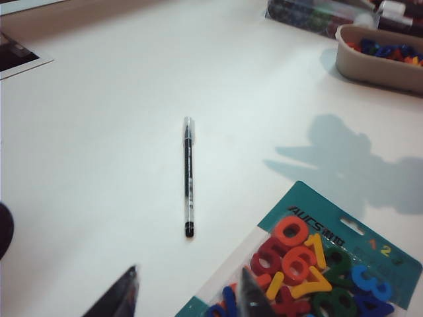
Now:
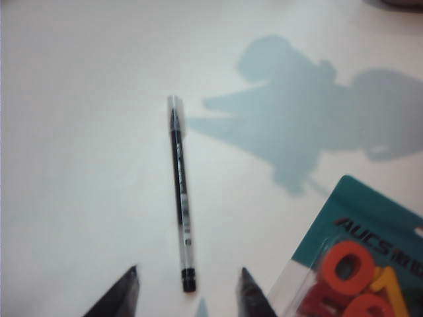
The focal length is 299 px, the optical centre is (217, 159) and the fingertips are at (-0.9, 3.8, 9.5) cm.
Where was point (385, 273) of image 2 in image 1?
[314, 237]
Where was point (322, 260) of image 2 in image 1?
[275, 225]
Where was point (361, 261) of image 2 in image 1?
[300, 228]
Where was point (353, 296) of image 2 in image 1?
[292, 247]
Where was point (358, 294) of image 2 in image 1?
[295, 246]
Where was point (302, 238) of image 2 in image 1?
[265, 215]
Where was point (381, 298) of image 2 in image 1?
[309, 250]
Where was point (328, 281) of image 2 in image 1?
[277, 236]
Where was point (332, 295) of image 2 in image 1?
[279, 244]
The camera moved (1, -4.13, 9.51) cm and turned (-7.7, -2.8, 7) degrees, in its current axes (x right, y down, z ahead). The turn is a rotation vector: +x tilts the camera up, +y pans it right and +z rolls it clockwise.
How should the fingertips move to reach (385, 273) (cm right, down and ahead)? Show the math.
Match in image 1: (314, 237)
Lens distortion: small
Without the rotation = (314, 237) rotated by (7.7, 2.8, -7) degrees = (334, 183)
Shift in y = 183 − 273 = -90 px
Pixels from centre = 183 − 159 = 24 px
Depth = (focal length × move down − pixels from centre × move ahead) ÷ shift = (299 × (-4.13) − 24 × 9.51) ÷ (-90) = (-1234.87 − 228.24) ÷ (-90) = -1463.11 ÷ (-90) = 16.3 cm
Right of the camera = (x − centre x) × depth ÷ focal length = (385 − 217) × 16.3 ÷ 299 = 9.2 cm
Down from the camera = (y − centre y) × depth ÷ focal length = (273 − 159) × 16.3 ÷ 299 = 6.2 cm
From the fingertips = (right, down, depth) − fingertips = (9.2, 6.2, 16.3) − (-0.9, 3.8, 9.5) = (10.1, 2.4, 6.8) cm
Would the fingertips close on that exact spot? no
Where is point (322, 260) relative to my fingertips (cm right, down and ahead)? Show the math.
Match in image 1: (275, 225)
Lens distortion: small
Without the rotation = (275, 225) rotated by (7.7, 2.8, -7) degrees = (294, 176)
Shift in y = 176 − 260 = -84 px
Pixels from centre = 176 − 159 = 17 px
Depth = (focal length × move down − pixels from centre × move ahead) ÷ shift = (299 × (-4.13) − 17 × 9.51) ÷ (-84) = (-1234.87 − 161.67) ÷ (-84) = -1396.54 ÷ (-84) = 16.6 cm
Right of the camera = (x − centre x) × depth ÷ focal length = (322 − 217) × 16.6 ÷ 299 = 5.8 cm
Down from the camera = (y − centre y) × depth ÷ focal length = (260 − 159) × 16.6 ÷ 299 = 5.6 cm
From the fingertips = (right, down, depth) − fingertips = (5.8, 5.6, 16.6) − (-0.9, 3.8, 9.5) = (6.7, 1.8, 7.1) cm
Would the fingertips close on that exact spot? no
